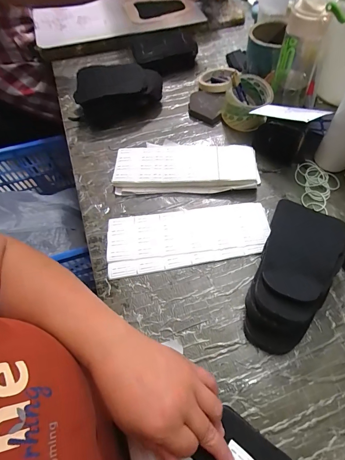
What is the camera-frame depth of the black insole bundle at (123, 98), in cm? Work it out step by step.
Edges: (73, 95), (162, 95)
Actual size across the view ≈ 18.7 cm
Apparent size = 162 - 73 = 89 px
Focal length ≈ 280 px
Distance = focal length · actual size / apparent size = 280 · 18.7 / 89 = 58.8 cm
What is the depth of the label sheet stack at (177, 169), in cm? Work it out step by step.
Edges: (113, 171), (257, 169)
Actual size across the view ≈ 27.1 cm
Apparent size = √((257 - 113)² + (171 - 169)²) = 144 px
Distance = focal length · actual size / apparent size = 280 · 27.1 / 144 = 52.7 cm
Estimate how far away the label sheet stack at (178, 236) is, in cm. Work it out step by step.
Edges: (106, 250), (270, 227)
Actual size across the view ≈ 27.3 cm
Apparent size = √((270 - 106)² + (250 - 227)²) = 166 px
Distance = focal length · actual size / apparent size = 280 · 27.3 / 166 = 46.0 cm
